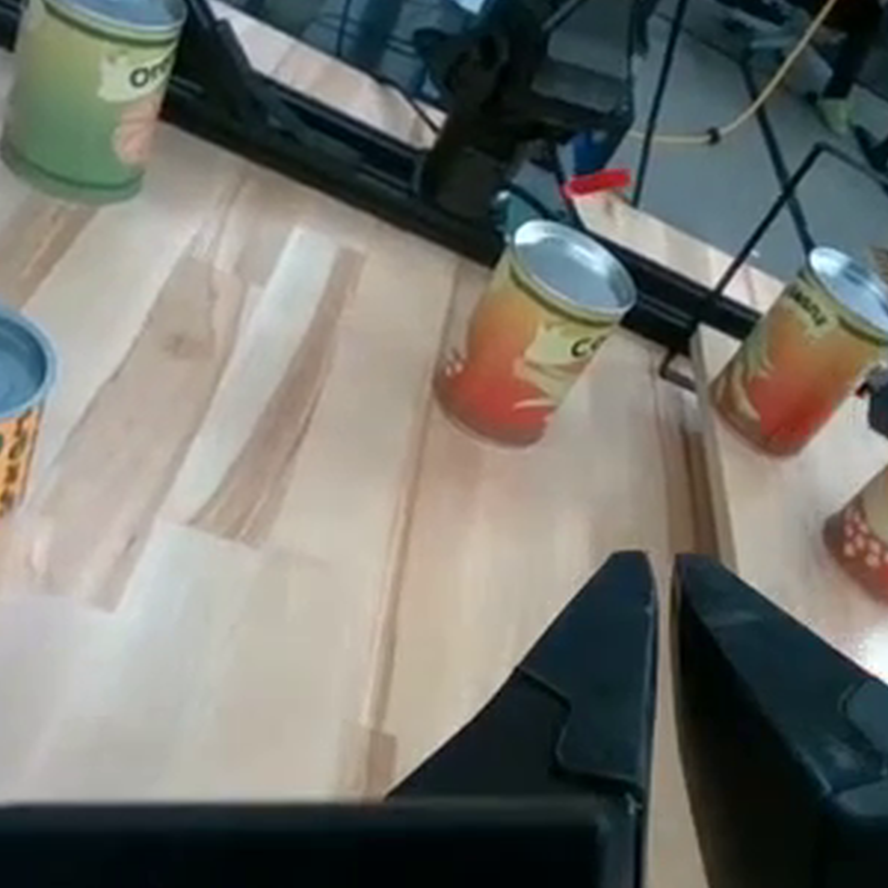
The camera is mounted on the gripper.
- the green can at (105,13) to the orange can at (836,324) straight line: 37cm.
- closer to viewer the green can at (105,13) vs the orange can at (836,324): The green can.
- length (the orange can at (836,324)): 11cm.
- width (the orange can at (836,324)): 6cm.
